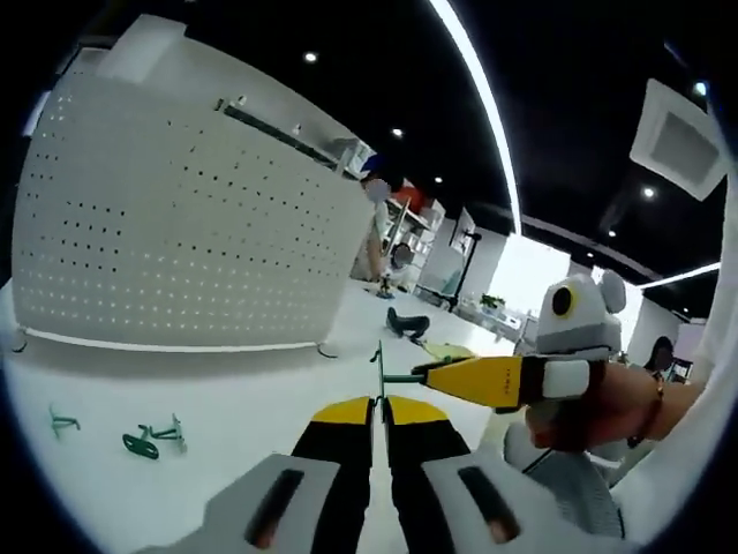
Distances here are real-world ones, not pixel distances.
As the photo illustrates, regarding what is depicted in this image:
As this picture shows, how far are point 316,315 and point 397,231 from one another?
3433 mm

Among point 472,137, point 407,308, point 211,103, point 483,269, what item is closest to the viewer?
point 407,308

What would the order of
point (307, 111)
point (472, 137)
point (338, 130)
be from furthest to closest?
point (338, 130) → point (472, 137) → point (307, 111)

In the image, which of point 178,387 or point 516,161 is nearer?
point 178,387

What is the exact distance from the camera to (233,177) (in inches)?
11.45

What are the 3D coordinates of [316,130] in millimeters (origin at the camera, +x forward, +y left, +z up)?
(2766, 786, 2039)

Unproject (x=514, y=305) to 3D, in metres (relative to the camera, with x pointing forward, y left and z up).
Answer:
(4.859, -3.161, -0.510)

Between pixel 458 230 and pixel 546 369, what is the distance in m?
2.030

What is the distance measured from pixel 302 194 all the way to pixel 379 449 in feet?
1.412

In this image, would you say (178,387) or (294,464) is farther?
(178,387)

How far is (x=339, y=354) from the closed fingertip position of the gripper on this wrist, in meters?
0.463

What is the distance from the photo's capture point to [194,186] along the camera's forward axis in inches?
9.84

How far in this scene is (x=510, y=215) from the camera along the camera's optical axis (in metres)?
4.576

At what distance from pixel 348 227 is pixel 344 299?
64.1 cm

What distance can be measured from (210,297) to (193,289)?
0.114ft

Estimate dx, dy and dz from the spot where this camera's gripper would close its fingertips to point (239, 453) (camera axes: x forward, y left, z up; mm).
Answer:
(73, 153, -145)

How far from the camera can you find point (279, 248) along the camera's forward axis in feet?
1.320

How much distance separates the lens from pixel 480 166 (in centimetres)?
350.0

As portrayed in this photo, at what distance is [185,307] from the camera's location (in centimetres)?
29.7

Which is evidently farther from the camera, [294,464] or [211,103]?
[211,103]

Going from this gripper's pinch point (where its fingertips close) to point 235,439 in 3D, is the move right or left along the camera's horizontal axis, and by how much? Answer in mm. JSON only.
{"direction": "left", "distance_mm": 166}

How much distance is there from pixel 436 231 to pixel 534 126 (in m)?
3.388

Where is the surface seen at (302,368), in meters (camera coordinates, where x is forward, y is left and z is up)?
(0.443, 0.141, -0.168)

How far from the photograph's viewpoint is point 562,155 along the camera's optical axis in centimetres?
208.8

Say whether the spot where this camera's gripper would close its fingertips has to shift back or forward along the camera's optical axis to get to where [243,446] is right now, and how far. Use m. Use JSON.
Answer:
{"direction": "forward", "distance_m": 0.086}

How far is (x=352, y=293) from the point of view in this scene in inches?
51.59

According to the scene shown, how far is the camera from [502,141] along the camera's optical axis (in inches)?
79.55
